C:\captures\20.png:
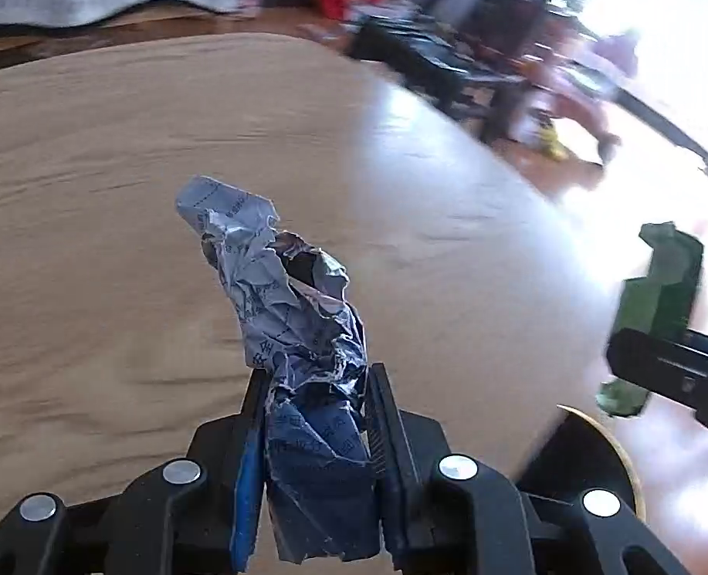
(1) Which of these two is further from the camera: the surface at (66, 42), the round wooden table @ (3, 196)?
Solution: the surface at (66, 42)
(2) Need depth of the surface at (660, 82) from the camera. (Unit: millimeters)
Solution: 2591mm
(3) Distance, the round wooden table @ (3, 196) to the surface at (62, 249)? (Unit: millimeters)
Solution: 75mm
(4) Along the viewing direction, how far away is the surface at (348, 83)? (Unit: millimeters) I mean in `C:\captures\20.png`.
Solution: 484mm
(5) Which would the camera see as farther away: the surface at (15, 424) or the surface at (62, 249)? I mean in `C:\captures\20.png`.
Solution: the surface at (62, 249)
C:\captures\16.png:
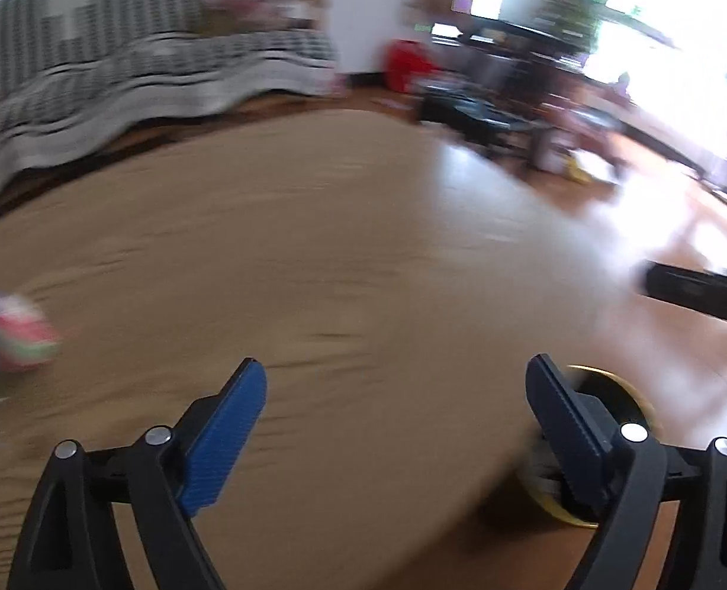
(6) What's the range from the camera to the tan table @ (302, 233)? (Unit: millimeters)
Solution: 330mm
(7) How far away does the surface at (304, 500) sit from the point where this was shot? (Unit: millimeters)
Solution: 177mm
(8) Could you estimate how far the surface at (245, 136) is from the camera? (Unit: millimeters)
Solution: 468mm
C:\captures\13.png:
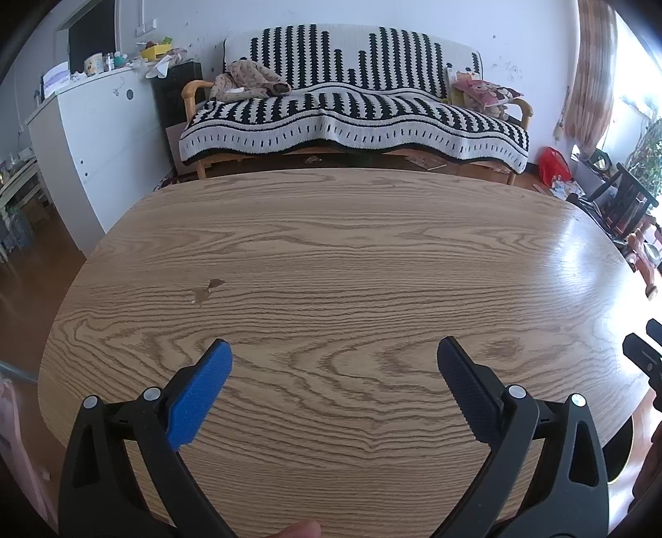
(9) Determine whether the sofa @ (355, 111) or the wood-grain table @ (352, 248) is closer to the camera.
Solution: the wood-grain table
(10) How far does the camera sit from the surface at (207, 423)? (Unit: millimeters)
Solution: 164mm
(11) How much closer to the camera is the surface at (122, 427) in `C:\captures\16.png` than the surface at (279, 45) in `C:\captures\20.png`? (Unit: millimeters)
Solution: 331mm
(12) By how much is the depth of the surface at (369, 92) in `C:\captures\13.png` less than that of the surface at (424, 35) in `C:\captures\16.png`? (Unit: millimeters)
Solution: 948mm
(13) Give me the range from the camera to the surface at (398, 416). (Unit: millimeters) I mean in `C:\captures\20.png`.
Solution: 96mm
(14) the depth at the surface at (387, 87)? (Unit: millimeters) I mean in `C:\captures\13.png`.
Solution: 1158mm
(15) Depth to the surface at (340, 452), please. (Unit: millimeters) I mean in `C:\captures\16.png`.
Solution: 199mm
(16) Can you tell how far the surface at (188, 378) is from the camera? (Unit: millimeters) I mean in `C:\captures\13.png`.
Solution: 75mm
